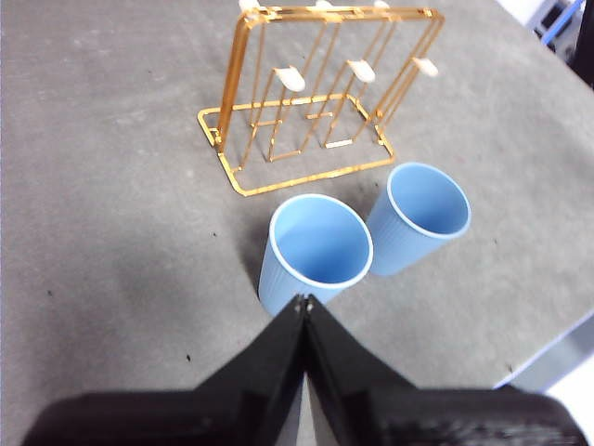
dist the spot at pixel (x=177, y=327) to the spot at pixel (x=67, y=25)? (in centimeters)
approximately 40.2 cm
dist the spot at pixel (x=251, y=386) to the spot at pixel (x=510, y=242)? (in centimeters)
approximately 53.1 cm
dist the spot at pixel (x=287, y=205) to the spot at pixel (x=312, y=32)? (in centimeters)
approximately 43.6 cm
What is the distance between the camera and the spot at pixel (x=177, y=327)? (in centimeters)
approximately 36.2 cm
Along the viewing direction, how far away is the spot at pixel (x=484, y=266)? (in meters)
approximately 0.501 m
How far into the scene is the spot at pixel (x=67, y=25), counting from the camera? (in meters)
approximately 0.511 m
